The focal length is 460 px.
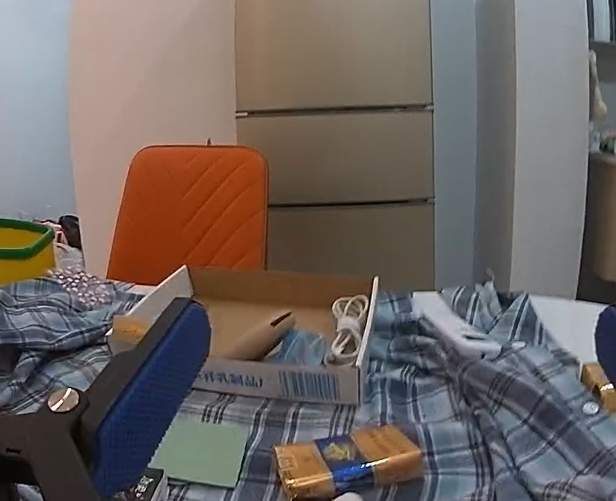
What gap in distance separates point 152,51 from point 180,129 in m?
0.340

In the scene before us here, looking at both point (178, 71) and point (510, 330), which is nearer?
point (510, 330)

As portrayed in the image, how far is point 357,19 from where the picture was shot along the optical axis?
106.6cm

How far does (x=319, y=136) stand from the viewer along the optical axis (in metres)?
1.167

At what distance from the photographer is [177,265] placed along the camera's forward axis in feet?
2.788

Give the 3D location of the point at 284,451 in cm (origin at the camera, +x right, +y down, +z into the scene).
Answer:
(-2.1, 13.5, 28.9)

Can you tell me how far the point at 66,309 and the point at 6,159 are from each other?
3036mm

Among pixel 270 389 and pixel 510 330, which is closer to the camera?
pixel 270 389

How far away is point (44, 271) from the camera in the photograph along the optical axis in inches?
21.70

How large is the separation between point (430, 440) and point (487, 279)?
1.380 m

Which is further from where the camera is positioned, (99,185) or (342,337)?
(99,185)

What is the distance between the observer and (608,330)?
0.088 meters

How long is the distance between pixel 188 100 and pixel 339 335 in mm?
1488

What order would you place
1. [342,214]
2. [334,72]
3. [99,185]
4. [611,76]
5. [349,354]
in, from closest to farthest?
[349,354] < [334,72] < [342,214] < [611,76] < [99,185]

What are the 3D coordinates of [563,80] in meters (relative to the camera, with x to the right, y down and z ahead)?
(0.728, -0.478, 1.107)

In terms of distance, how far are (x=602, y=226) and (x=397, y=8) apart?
3.122 ft

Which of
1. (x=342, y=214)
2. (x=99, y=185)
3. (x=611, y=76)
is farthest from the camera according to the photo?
(x=99, y=185)

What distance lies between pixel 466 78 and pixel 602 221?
74.4cm

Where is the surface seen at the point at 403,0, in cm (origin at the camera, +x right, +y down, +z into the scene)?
(22.9, -64.0, 103.8)

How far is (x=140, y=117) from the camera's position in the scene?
174.0cm

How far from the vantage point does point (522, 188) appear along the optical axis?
4.008 feet

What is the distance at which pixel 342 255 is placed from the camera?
1.256 metres

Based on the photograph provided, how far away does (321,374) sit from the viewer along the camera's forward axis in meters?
0.363
